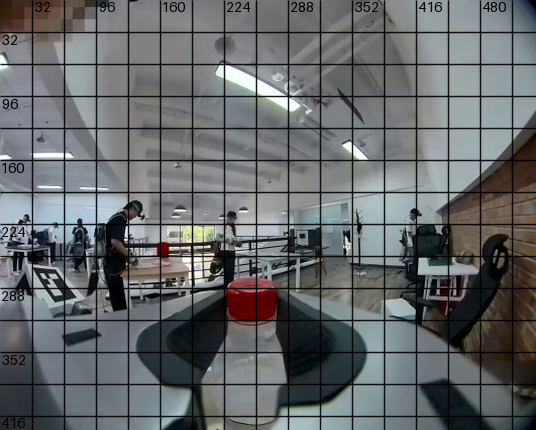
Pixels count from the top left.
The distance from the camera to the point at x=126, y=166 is 2.4 meters.
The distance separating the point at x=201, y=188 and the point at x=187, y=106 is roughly 4.1 meters.
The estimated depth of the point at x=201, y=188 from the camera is 5.9 meters.
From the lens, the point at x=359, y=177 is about 4.4 meters away.
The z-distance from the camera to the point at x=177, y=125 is 2.9 meters.
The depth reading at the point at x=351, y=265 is 4.5 meters.
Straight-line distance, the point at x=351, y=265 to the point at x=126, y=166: 6.6 meters.
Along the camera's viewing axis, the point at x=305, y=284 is 3.3 meters out.
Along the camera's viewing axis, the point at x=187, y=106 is 2.2 meters out.
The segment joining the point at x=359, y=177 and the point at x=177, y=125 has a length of 5.3 meters.
